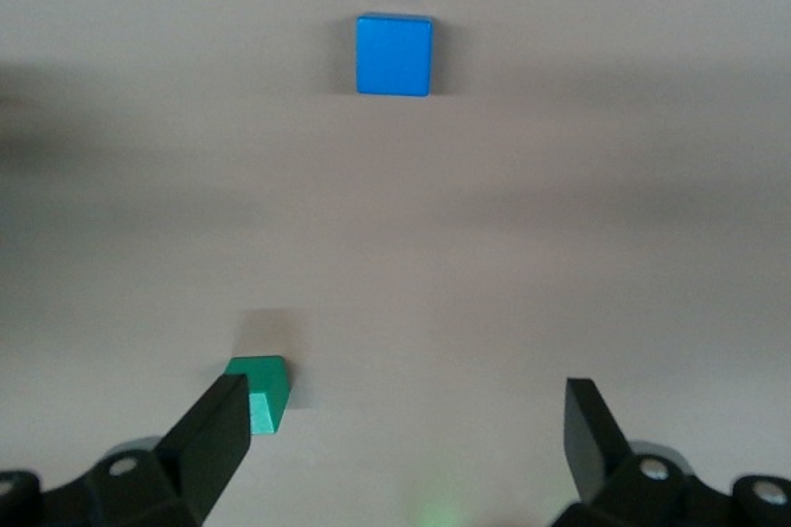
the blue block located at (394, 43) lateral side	left
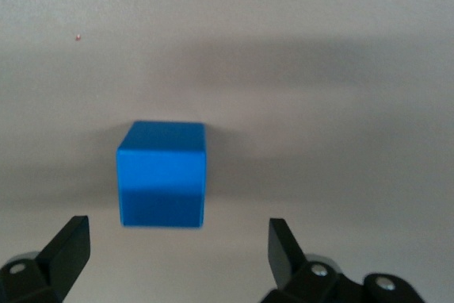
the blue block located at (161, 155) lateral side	left
